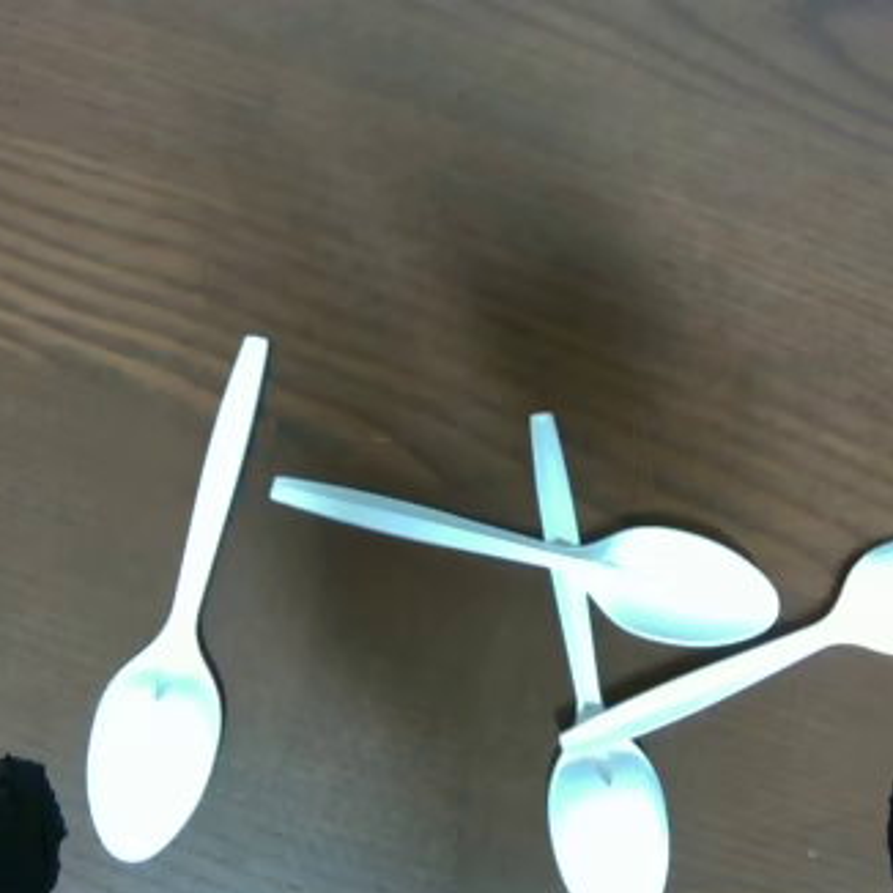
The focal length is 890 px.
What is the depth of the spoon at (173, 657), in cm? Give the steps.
Actual size ≈ 17.2 cm
Edges: (123, 861), (254, 337)
Size in pixels = √((254 − 123)² + (861 − 337)²) = 540 px
Distance = focal length × actual size ÷ size in pixels = 890 × 17.2 ÷ 540 = 28.3 cm
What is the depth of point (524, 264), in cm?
33.0
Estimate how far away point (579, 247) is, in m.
0.334
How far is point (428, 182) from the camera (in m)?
0.335
